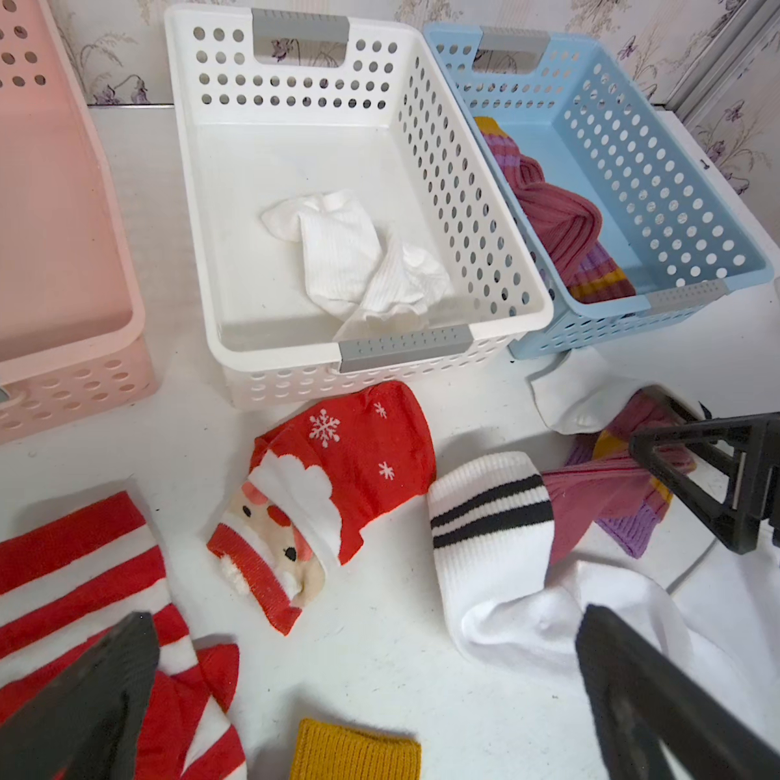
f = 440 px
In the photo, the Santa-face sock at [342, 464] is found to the left of the gripper.
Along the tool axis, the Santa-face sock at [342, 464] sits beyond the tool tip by 0.165 m.
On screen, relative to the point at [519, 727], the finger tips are higher.
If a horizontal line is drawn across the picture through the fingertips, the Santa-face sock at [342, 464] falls above it.
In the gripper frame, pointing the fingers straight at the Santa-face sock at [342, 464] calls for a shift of 0.018 m left and 0.080 m down.
